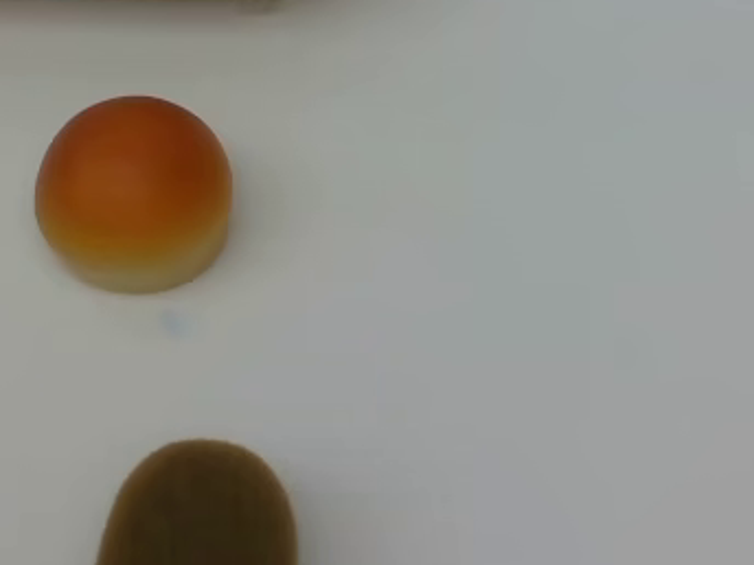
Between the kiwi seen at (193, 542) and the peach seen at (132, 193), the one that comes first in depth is the kiwi.
